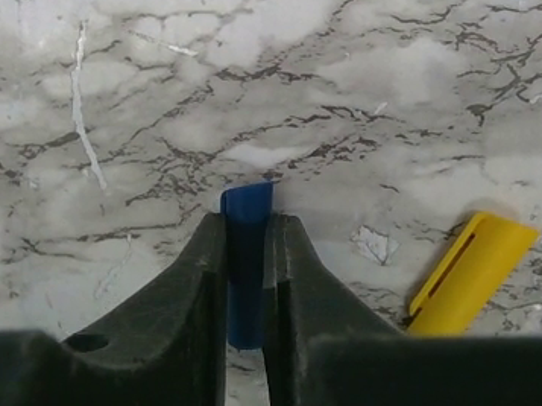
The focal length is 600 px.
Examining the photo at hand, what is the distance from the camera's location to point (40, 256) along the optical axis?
16.2cm

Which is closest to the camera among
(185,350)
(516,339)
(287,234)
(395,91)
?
(516,339)

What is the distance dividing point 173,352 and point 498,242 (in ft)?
0.32

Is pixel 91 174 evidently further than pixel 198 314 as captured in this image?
Yes

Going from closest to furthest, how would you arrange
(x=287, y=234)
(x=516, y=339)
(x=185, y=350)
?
1. (x=516, y=339)
2. (x=185, y=350)
3. (x=287, y=234)

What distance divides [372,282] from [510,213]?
39 mm

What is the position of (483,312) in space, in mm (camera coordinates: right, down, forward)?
(55, 28, 157)

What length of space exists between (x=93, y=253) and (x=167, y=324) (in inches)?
3.34

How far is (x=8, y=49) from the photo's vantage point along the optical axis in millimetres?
152

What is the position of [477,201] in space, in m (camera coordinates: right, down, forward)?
(0.053, 0.000, 0.152)

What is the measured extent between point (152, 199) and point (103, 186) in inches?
0.52

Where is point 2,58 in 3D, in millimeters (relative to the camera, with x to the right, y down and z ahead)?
(-70, -37, 153)

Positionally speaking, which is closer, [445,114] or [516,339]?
[516,339]

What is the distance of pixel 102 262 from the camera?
16.2 cm

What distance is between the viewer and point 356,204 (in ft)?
0.51

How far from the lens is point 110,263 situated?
0.530 feet

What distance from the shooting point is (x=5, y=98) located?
15.5cm

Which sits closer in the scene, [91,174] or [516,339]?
[516,339]

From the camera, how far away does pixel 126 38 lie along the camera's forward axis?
0.15 meters

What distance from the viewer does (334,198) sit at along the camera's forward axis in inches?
6.06

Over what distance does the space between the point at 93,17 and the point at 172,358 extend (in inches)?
4.28

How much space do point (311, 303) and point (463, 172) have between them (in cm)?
7.7

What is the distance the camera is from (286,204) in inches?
6.11
